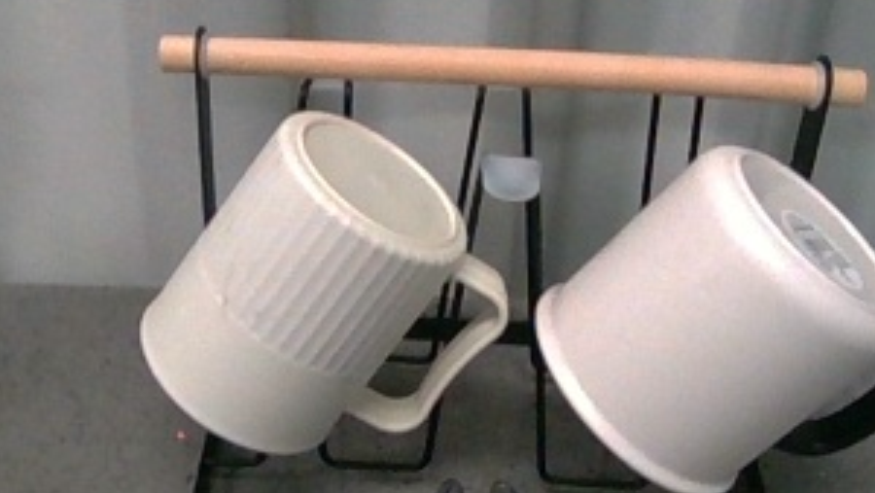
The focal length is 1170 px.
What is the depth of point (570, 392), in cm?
38.4
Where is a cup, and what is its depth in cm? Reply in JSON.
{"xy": [333, 243], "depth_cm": 36.3}
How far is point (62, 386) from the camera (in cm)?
53.0
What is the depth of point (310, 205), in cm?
36.2
